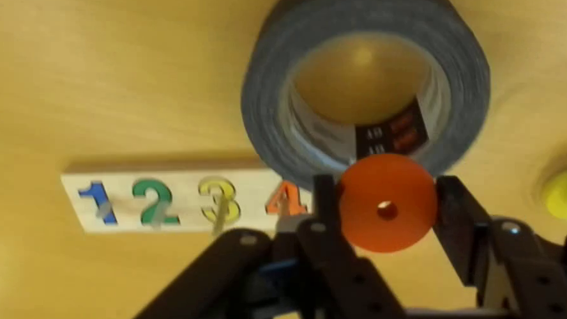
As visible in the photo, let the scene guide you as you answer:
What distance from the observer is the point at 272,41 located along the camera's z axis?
208 millimetres

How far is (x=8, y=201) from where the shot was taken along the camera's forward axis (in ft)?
1.17

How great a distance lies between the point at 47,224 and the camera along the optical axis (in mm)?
367

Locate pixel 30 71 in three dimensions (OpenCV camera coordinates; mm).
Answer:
(-151, -53, 285)

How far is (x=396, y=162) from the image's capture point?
161 millimetres

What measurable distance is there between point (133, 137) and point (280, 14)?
144 mm

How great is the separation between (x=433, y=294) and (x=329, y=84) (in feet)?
0.69

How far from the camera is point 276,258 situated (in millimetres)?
121

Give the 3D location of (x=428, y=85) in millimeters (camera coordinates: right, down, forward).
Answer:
(83, -42, 264)

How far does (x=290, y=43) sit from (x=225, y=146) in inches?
4.55

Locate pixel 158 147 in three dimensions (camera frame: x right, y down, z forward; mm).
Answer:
(-82, -8, 312)

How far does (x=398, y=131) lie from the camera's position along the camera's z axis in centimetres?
26.9

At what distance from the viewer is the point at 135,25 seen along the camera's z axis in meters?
0.26

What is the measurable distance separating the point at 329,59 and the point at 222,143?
0.09 meters

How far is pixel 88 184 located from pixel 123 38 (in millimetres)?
113

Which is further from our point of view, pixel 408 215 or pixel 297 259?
pixel 408 215

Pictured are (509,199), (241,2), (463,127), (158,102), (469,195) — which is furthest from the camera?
(509,199)

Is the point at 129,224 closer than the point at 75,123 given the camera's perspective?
No

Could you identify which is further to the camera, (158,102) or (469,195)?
(158,102)

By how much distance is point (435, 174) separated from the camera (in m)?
0.24

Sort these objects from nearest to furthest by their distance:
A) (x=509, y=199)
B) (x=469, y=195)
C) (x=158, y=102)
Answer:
(x=469, y=195)
(x=158, y=102)
(x=509, y=199)

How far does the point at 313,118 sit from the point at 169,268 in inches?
7.53

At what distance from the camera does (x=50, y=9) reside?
10.23 inches
